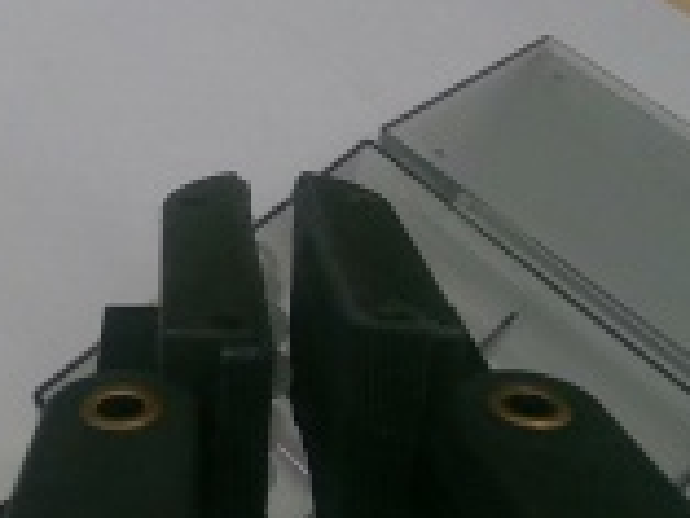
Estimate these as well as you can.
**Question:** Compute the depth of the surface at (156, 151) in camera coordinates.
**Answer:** 0.321 meters

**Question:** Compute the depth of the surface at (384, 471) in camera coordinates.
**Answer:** 0.080 meters

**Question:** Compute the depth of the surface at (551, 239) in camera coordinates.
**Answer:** 0.327 meters

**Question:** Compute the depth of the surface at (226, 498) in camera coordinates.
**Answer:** 0.077 meters

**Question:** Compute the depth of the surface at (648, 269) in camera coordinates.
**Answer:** 0.327 meters

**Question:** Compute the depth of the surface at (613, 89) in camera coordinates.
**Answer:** 0.372 meters

